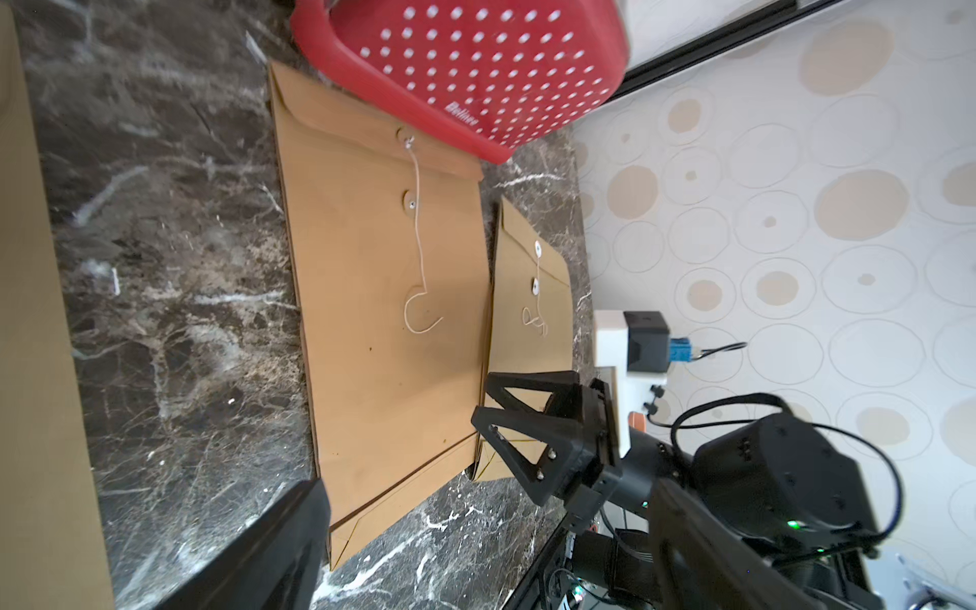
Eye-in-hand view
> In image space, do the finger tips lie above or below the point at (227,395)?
below
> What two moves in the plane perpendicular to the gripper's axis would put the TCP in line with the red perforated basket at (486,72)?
0.2 centimetres right / 12.1 centimetres up
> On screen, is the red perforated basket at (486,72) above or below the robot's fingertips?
above
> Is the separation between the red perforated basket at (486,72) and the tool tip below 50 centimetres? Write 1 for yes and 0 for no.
1
